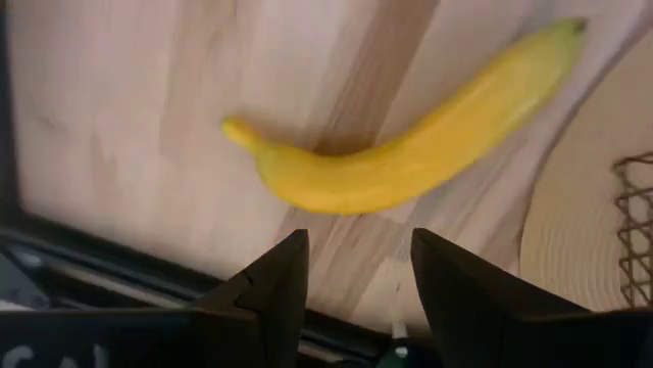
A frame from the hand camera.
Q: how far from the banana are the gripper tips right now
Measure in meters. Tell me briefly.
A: The gap between the jaw tips and the banana is about 0.073 meters.
